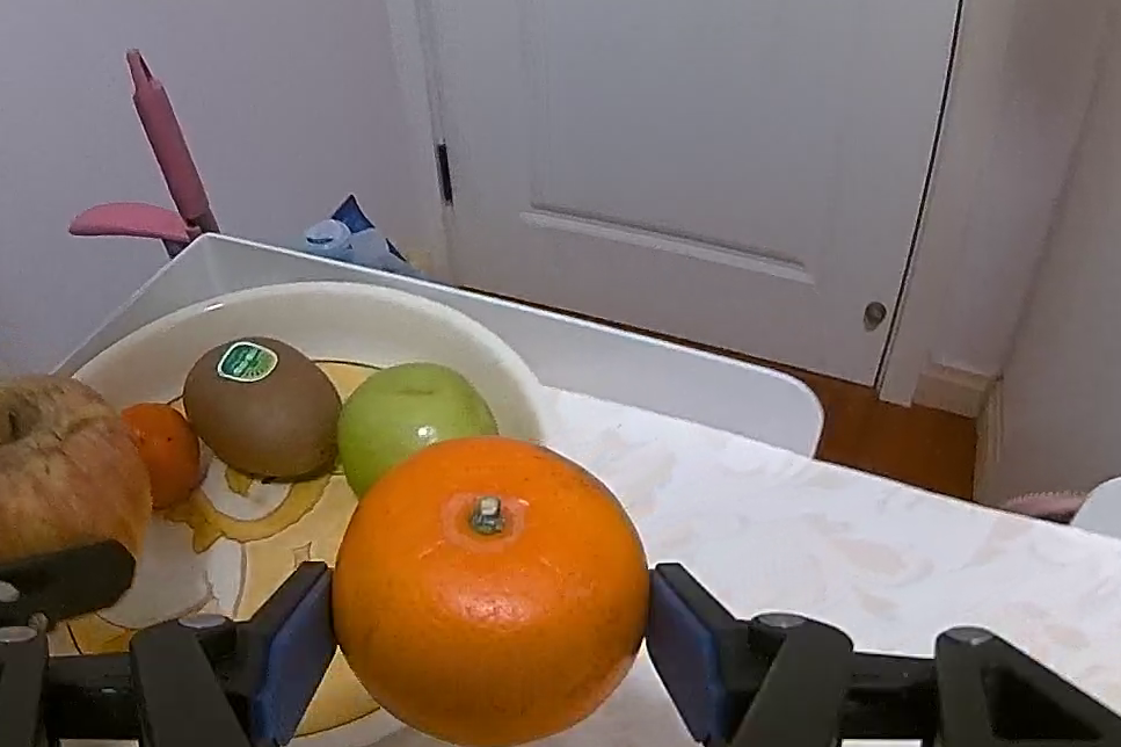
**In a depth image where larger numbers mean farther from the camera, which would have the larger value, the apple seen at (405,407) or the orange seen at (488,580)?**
the apple

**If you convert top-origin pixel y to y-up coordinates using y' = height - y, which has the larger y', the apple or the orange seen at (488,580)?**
the apple

